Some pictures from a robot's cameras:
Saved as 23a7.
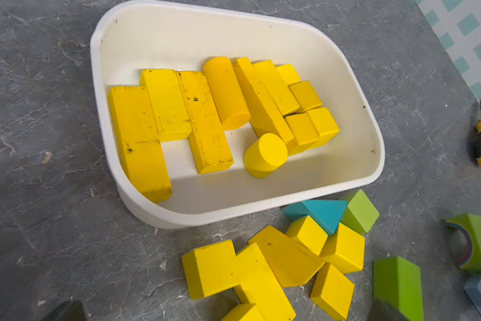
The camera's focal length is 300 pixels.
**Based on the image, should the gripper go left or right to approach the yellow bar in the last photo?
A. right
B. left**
B.

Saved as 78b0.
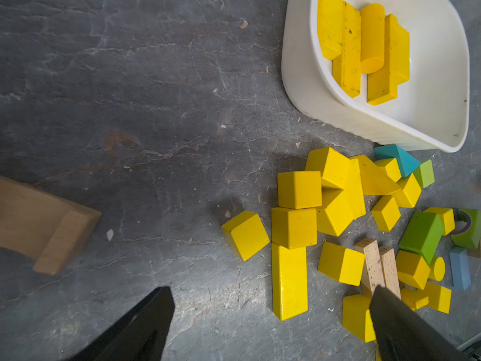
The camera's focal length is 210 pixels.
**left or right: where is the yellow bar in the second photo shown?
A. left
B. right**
B.

